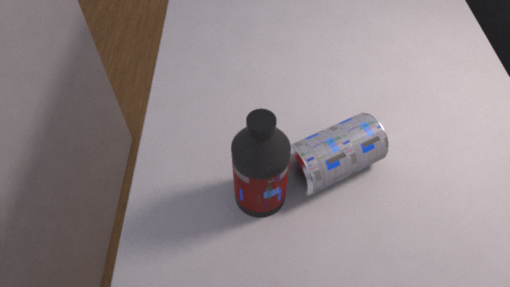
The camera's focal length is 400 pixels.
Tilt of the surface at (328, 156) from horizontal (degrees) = 28
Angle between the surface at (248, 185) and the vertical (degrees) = 0
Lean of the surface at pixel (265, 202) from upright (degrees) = 0
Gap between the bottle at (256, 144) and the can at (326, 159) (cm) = 1.1
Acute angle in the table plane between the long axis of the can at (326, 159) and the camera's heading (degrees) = 61
